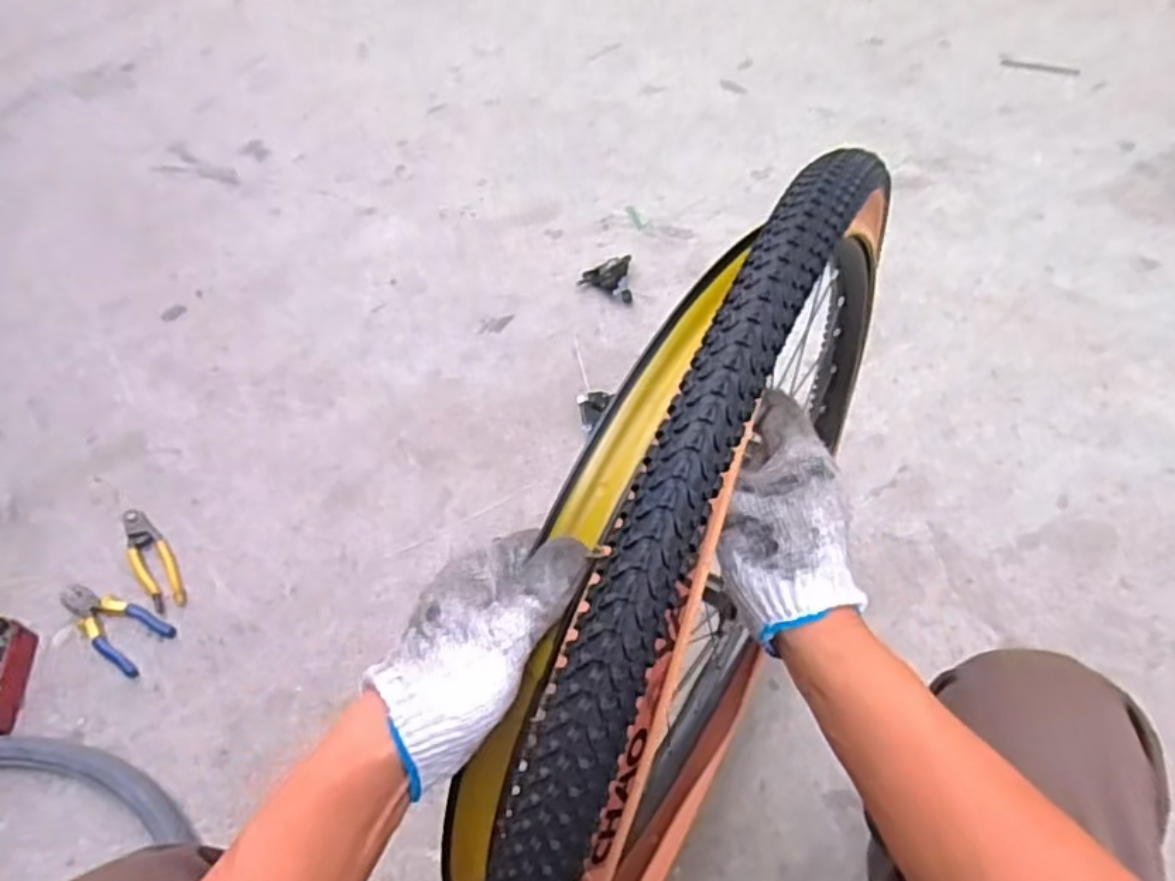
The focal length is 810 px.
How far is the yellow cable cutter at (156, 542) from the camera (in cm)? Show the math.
Opposite edges: (136, 509), (179, 606)
True span parallel to the image plane ≈ 15.4 cm
Span in the image = sqrt((179 - 136)^2 + (606 - 509)^2) = 106 px
Distance = focal length * true span / span in the image = 810 * 15.4 / 106 = 117.7 cm
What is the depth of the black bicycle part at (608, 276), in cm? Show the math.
Opposite edges: (576, 283), (628, 283)
True span parallel to the image plane ≈ 9.1 cm
Span in the image = 628 - 576 = 52 px
Distance = focal length * true span / span in the image = 810 * 9.1 / 52 = 141.8 cm
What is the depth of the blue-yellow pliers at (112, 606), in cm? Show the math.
Opposite edges: (61, 593), (176, 635)
True span parallel to the image plane ≈ 17.0 cm
Span in the image = sqrt((176 - 61)^2 + (635 - 593)^2) = 122 px
Distance = focal length * true span / span in the image = 810 * 17.0 / 122 = 112.9 cm
